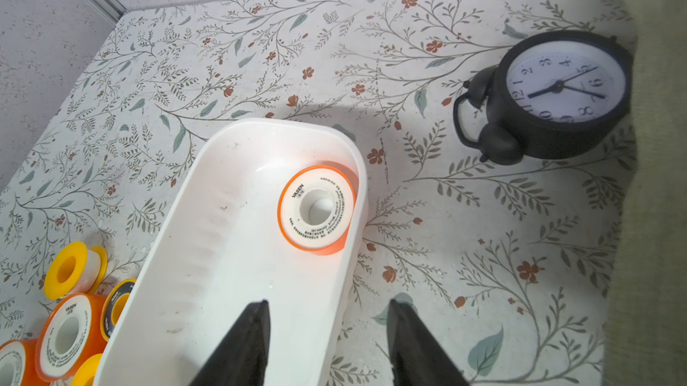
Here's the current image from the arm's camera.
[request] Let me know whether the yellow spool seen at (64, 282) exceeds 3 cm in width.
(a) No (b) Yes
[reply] b
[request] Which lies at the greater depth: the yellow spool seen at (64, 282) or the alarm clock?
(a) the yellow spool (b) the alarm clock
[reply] a
